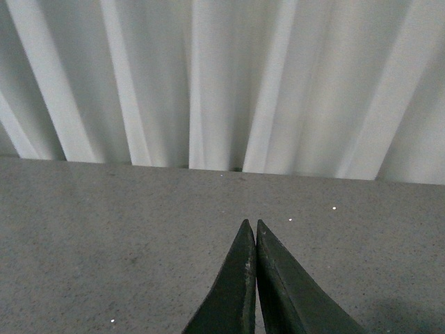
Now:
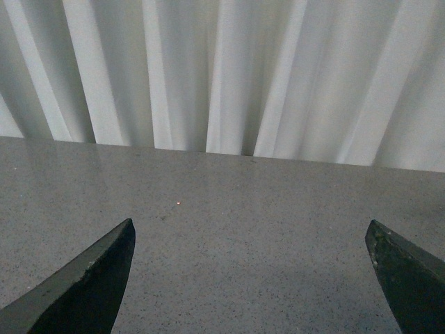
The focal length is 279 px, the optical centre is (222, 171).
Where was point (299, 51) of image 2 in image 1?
[290, 56]
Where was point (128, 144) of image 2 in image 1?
[102, 161]
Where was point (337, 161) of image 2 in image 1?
[337, 175]
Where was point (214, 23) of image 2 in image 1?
[188, 24]
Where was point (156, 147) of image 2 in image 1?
[133, 163]
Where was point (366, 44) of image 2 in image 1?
[369, 45]
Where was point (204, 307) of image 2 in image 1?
out of view
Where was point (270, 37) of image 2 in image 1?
[256, 38]
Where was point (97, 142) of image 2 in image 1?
[68, 160]
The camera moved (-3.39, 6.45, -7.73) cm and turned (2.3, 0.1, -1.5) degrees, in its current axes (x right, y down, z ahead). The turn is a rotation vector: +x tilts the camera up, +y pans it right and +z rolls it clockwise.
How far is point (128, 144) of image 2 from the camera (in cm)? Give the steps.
In image 1: (102, 161)
Lens distortion: small
Corrected for the turn = (102, 161) rotated by (-2.3, -0.1, 1.5) degrees = (102, 169)
Parallax in x = 102 - 128 = -26 px
Pixels from centre = 102 - 222 = -120 px
Depth = (focal length × move right - pixels from centre × move ahead) / parallax = (279 × (-3.39) - (-120) × (-7.73)) / (-26) = (-945.81 - 927.6) / (-26) = -1873.41 / (-26) = 72.1 cm
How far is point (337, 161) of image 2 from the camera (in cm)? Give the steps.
In image 1: (337, 175)
Lens distortion: small
Corrected for the turn = (337, 175) rotated by (-2.3, -0.1, 1.5) degrees = (336, 189)
Parallax in y = 189 - 161 = 28 px
Pixels from centre = 189 - 171 = 18 px
Depth = (focal length × move down - pixels from centre × move ahead) / parallax = (279 × 6.45 - 18 × (-7.73)) / 28 = (1799.55 - (-139.14)) / 28 = 1938.69 / 28 = 69.2 cm
